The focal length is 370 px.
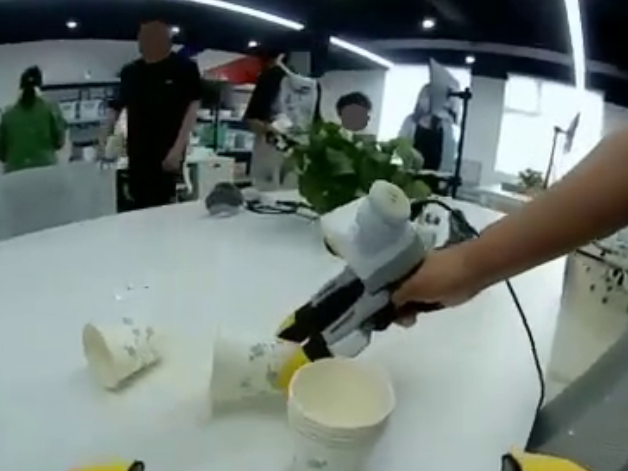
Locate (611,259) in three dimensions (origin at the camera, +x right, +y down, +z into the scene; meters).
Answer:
(3.445, 0.121, 3.204)

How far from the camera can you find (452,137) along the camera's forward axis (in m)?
2.321

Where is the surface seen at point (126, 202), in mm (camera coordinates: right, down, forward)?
(-1608, -331, 2864)

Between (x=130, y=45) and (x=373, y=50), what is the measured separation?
3.940m

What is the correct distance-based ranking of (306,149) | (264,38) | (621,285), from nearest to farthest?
(306,149), (621,285), (264,38)

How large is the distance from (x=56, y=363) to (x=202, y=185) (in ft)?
9.936

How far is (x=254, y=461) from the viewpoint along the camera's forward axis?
0.878 feet

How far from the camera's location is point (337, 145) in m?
0.883

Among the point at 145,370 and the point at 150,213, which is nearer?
the point at 145,370

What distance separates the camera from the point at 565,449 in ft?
0.875

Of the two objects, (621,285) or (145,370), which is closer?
(145,370)

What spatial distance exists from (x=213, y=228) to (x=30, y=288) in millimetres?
511

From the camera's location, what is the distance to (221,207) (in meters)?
1.082

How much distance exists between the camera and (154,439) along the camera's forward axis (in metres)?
0.273

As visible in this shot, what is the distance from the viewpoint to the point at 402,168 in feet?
2.922

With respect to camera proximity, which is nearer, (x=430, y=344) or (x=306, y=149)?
(x=430, y=344)

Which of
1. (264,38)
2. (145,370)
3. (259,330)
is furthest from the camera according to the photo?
(264,38)

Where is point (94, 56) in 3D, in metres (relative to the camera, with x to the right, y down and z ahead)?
(-3.130, -2.731, 4.126)

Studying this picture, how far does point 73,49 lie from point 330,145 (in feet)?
16.809

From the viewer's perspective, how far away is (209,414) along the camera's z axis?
31.7 centimetres

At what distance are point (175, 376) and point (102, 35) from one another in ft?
18.635

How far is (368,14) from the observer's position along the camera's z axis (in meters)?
4.499

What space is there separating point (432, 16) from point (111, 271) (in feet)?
16.797
